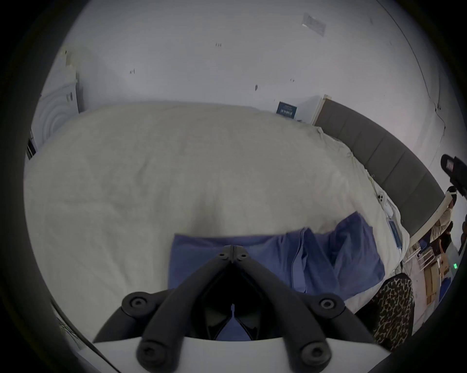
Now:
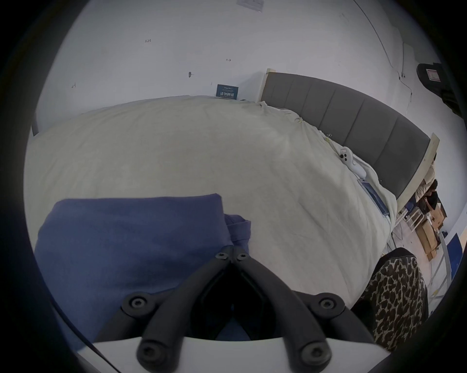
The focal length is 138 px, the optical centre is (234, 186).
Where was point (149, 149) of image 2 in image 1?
[270, 177]
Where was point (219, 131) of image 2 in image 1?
[307, 167]
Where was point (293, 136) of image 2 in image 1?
[349, 176]
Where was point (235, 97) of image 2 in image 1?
[292, 117]
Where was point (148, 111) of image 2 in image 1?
[235, 125]
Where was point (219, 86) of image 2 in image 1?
[280, 103]
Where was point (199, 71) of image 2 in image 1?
[265, 86]
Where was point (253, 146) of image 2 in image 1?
[330, 185]
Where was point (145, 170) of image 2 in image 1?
[278, 199]
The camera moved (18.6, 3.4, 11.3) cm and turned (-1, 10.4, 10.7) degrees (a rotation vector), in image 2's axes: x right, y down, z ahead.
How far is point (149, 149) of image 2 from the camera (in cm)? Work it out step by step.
Same point in image 1: (270, 177)
Lens distortion: too large to triangulate
Depth by eye ≈ 23.0 cm
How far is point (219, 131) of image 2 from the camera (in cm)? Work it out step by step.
Same point in image 1: (307, 167)
Lens distortion: too large to triangulate
Depth by eye ≈ 33.8 cm
